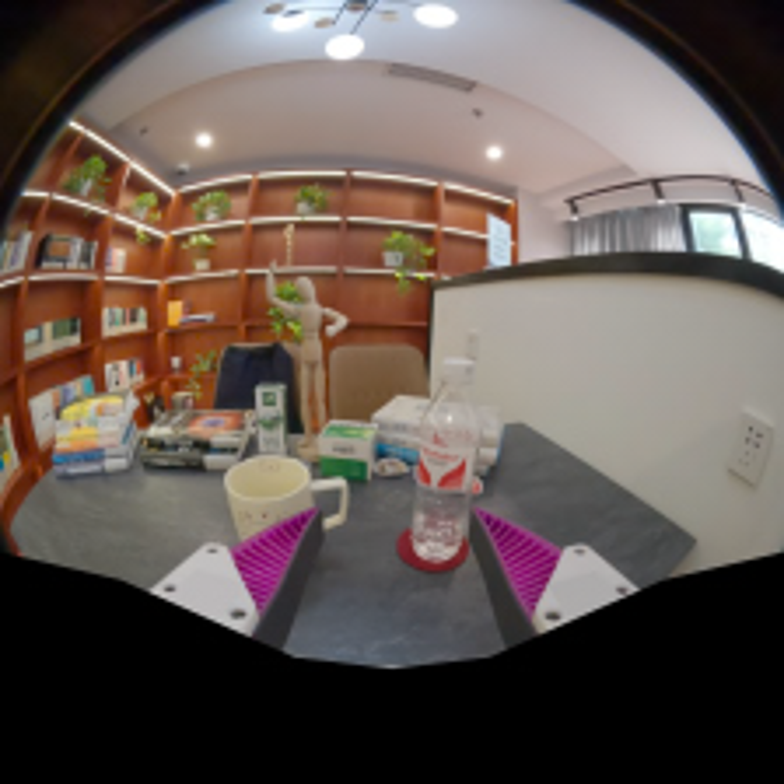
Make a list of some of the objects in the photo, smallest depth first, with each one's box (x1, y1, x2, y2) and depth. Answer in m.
1. clear plastic bottle: [413, 357, 480, 564]; 0.265 m
2. white mug: [224, 455, 350, 539]; 0.309 m
3. red coaster: [396, 528, 469, 570]; 0.337 m
4. green box: [318, 420, 378, 483]; 0.470 m
5. wooden mannequin figure: [266, 262, 346, 462]; 0.490 m
6. beige chair: [329, 343, 430, 420]; 1.157 m
7. green potted plant: [192, 192, 231, 220]; 1.836 m
8. green potted plant: [182, 234, 217, 273]; 2.022 m
9. green potted plant: [294, 186, 329, 217]; 2.073 m
10. green potted plant: [266, 280, 301, 343]; 2.223 m
11. green potted plant: [186, 350, 217, 399]; 2.260 m
12. green potted plant: [382, 231, 434, 294]; 2.285 m

